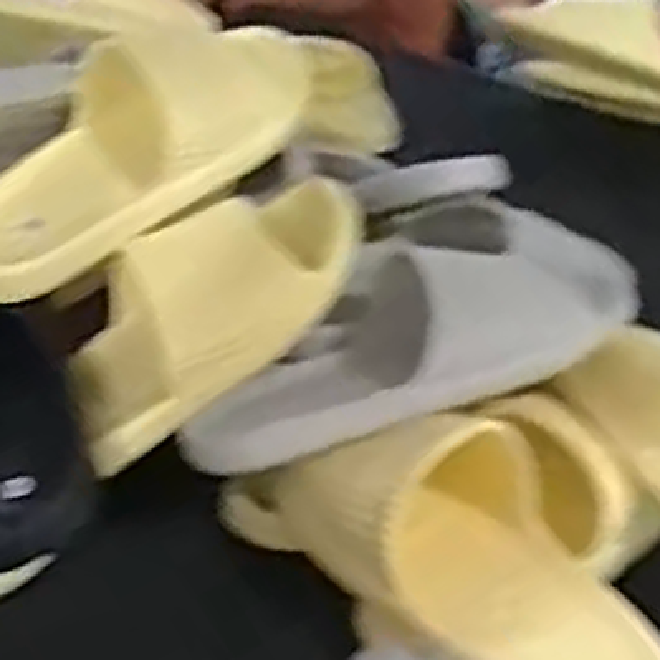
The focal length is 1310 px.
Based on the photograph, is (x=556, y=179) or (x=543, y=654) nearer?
(x=543, y=654)

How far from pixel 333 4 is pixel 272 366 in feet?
3.658

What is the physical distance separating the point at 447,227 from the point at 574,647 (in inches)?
13.36

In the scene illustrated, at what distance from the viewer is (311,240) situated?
28.08 inches

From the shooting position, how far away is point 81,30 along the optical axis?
0.849 m

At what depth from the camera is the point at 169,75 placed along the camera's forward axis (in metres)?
0.797

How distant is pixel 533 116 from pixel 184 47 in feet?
1.791

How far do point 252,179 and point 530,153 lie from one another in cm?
54.4

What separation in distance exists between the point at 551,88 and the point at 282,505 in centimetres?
56.2

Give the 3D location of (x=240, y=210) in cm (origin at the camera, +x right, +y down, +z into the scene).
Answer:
(-5.2, -6.9, 75.3)

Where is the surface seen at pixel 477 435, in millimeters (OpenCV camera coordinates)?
(73, 53, 662)

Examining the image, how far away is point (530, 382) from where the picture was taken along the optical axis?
0.725 m

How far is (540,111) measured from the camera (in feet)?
4.166

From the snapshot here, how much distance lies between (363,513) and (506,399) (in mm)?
112

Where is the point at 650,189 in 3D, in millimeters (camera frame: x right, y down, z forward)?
(296, -131, 1230)

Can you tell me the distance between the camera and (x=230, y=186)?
778 millimetres

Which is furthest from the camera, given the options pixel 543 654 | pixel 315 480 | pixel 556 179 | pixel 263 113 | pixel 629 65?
pixel 556 179

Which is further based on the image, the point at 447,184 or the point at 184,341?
the point at 447,184

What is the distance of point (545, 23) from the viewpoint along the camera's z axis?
107.8 cm

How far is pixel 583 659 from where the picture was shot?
1.979 ft

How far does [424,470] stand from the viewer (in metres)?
0.659

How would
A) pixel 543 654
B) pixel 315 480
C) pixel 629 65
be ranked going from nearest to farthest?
1. pixel 543 654
2. pixel 315 480
3. pixel 629 65

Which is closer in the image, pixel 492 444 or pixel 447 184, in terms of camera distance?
pixel 492 444
